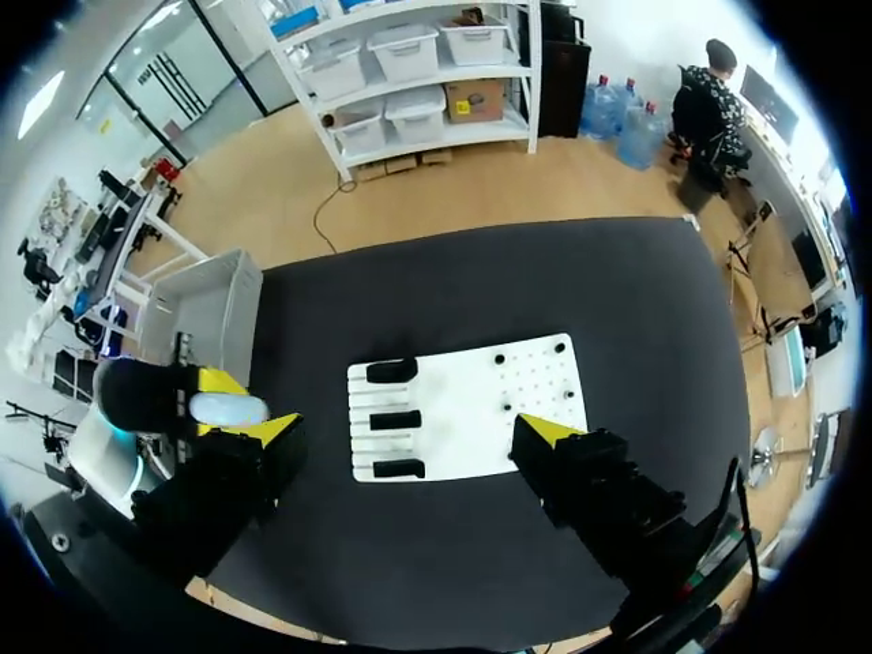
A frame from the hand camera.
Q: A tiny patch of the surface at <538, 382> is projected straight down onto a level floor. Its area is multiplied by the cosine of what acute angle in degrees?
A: 0
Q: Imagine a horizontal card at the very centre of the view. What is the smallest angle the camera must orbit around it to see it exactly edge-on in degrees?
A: 69
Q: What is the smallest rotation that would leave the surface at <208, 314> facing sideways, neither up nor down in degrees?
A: 86
